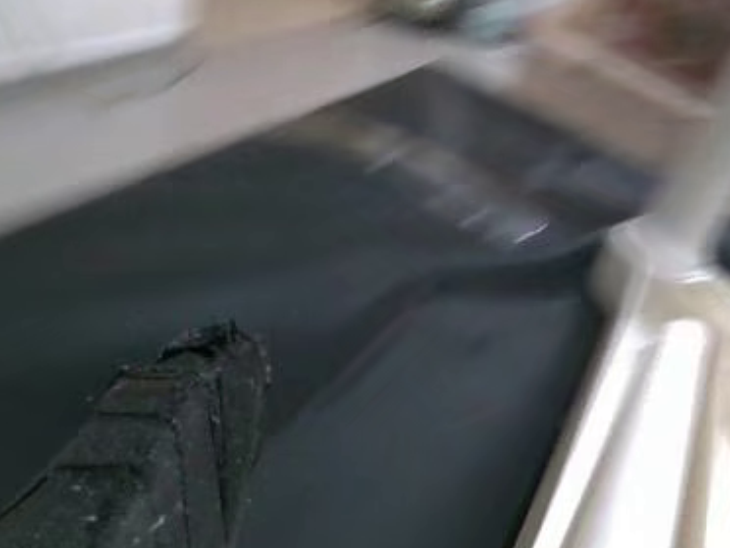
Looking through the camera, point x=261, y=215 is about 0.38 metres away.
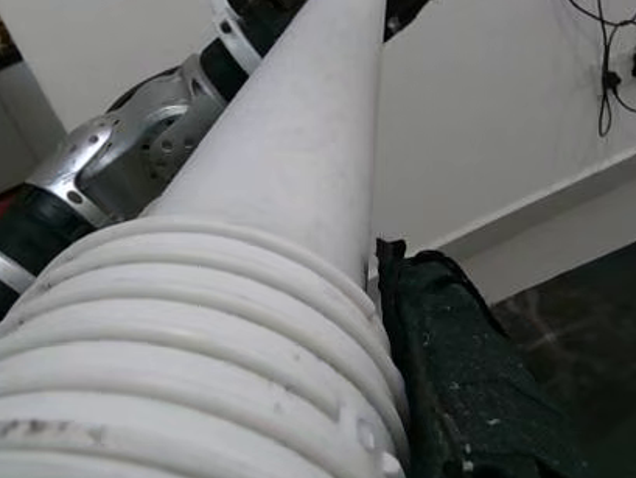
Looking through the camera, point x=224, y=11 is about 0.29 metres away.
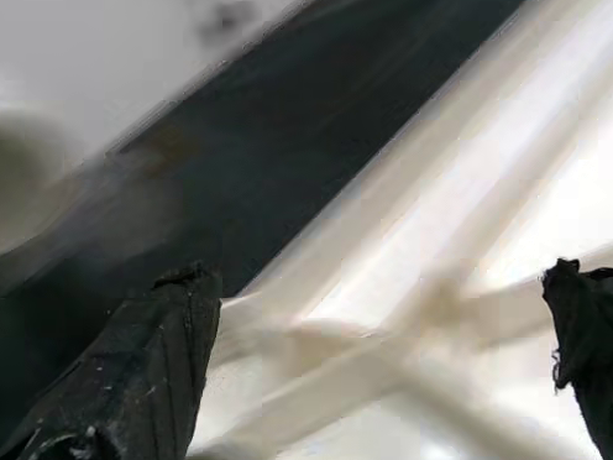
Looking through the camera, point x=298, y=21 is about 0.41 metres away.
